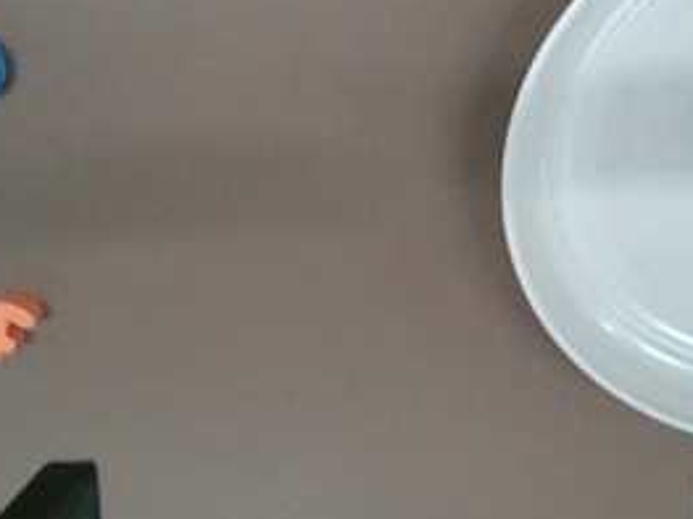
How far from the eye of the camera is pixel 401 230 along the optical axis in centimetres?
35.4

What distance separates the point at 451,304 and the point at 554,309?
0.147 feet

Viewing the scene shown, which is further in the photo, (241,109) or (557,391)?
(557,391)

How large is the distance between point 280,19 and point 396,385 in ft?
0.477

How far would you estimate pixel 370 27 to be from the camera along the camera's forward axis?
31.7cm

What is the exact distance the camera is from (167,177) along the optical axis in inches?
14.13

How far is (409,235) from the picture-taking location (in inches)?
13.94

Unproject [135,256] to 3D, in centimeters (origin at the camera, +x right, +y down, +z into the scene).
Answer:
(-7.4, -0.2, 37.9)

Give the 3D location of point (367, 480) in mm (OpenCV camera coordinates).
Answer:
(9, 86, 417)

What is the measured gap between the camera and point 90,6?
330 mm

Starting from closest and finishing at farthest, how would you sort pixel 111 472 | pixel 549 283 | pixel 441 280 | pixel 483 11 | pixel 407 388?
pixel 483 11 → pixel 549 283 → pixel 441 280 → pixel 407 388 → pixel 111 472

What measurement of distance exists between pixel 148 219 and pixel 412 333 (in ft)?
0.333

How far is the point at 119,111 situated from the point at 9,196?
56 millimetres

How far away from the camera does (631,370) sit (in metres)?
0.347

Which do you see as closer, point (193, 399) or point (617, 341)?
point (617, 341)

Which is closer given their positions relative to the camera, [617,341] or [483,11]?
[483,11]

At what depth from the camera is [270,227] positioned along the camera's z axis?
1.190 ft

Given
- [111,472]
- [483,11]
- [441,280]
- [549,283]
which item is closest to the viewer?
[483,11]

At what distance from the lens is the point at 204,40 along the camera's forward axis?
1.081ft

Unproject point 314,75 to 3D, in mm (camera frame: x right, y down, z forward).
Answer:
(-10, -60, 329)

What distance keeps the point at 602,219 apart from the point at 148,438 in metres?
0.203

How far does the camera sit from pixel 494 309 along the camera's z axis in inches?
14.33

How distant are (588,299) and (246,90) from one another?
13.3 cm
